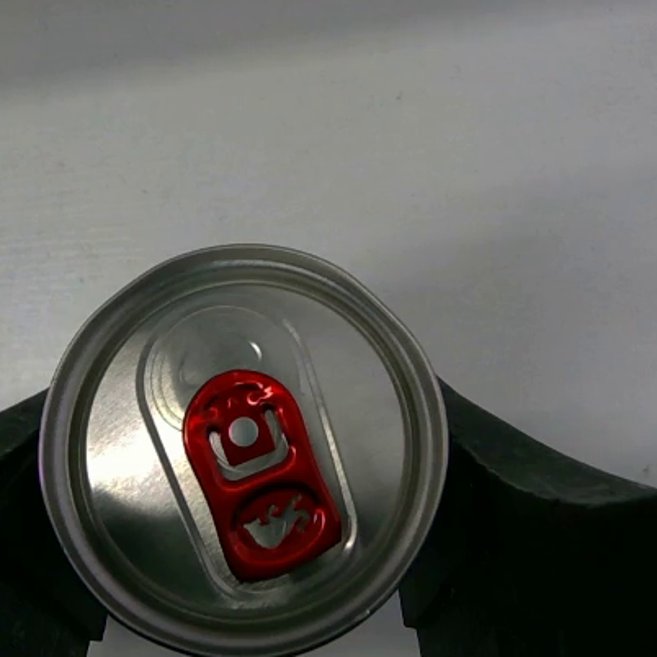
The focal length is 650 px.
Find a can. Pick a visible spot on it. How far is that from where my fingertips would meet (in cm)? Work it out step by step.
Where the fingertips would meet: pixel (260, 356), depth ≈ 14.9 cm
Can: pixel (245, 427), depth ≈ 8.2 cm
Forward = object depth - fingertip depth = 8.2 - 14.9 = -6.7 cm
Right of the fingertips ≈ 0.1 cm
Down from the fingertips ≈ 0.1 cm
Total distance = √(forward² + right² + down²) = √((-6.7)² + 0.1² + 0.1²) = 6.7 cm
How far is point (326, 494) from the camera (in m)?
0.078
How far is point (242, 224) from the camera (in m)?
0.265
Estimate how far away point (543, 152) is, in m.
0.270
